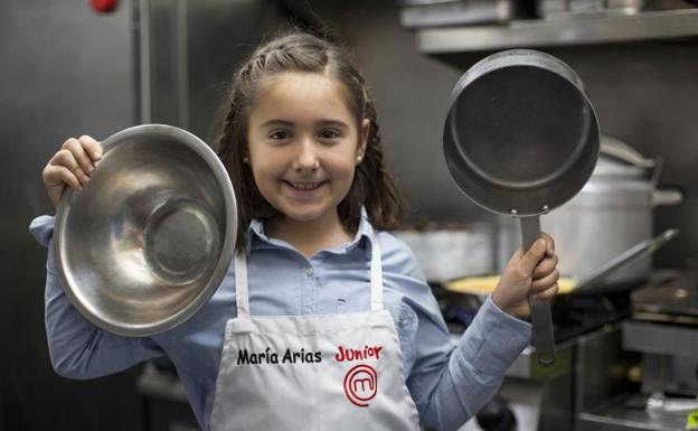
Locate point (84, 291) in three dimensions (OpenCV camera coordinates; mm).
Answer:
(-294, 85, 1011)

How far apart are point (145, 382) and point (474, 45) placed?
0.99 m

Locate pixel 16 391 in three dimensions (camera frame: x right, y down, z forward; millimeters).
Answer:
(-769, 406, 2102)

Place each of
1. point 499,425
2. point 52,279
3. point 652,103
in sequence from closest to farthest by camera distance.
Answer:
point 52,279, point 499,425, point 652,103

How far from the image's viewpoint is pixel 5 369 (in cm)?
211

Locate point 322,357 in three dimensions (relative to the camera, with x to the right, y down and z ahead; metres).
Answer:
(-0.03, 0.17, 1.07)

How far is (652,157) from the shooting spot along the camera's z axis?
191 centimetres

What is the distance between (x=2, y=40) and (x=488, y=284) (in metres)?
1.23

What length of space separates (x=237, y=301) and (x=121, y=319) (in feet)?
0.49

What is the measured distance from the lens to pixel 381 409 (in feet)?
3.48

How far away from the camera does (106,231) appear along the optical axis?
1.07m

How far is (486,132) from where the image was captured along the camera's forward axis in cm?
105

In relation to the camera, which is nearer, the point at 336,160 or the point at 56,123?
the point at 336,160

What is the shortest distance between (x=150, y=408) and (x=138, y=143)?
1088mm

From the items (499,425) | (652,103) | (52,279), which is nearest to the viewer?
(52,279)

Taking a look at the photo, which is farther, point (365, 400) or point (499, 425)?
point (499, 425)

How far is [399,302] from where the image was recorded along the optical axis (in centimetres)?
112

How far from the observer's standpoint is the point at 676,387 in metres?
1.54

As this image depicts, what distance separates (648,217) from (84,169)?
3.85ft

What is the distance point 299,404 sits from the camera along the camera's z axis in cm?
104

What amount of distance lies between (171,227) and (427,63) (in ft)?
4.13

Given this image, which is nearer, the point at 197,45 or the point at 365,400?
the point at 365,400

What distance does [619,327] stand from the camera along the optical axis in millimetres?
1683
